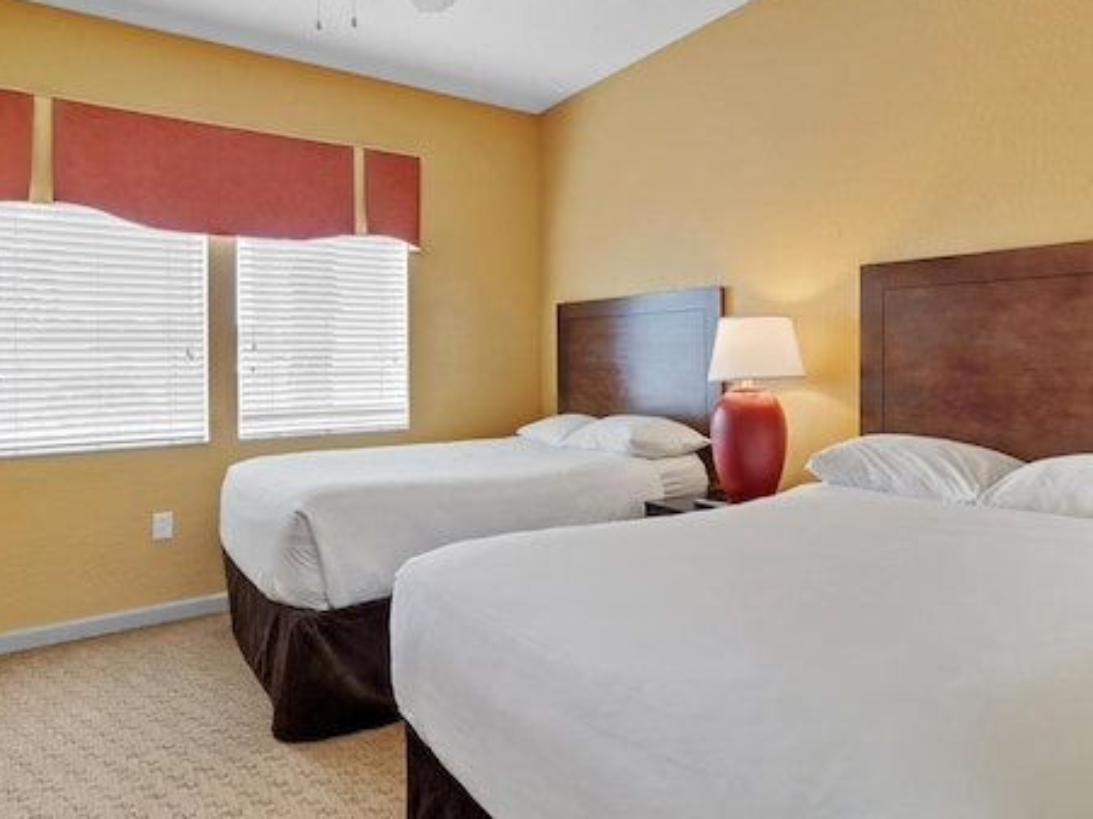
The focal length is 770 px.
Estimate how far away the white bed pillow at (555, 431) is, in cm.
380.8
